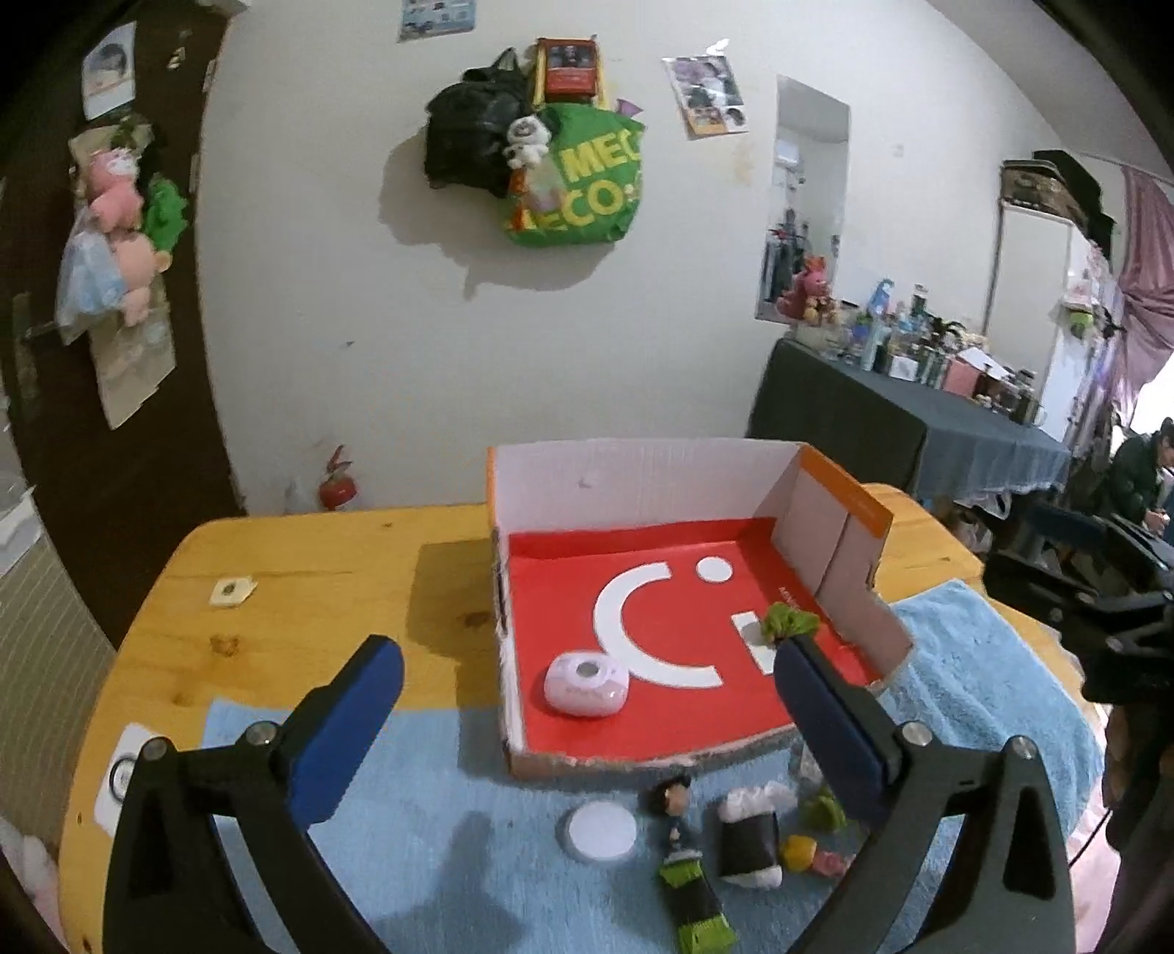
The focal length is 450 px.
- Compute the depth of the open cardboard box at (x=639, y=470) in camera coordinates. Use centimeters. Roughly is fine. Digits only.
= 37
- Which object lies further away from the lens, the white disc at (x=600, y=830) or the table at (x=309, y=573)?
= table
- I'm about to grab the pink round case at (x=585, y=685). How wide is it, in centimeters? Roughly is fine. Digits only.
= 5
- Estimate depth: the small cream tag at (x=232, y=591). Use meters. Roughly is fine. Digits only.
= 0.32
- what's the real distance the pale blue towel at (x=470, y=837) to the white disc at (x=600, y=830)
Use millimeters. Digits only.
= 70
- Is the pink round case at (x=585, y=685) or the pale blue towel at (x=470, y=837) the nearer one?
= pale blue towel
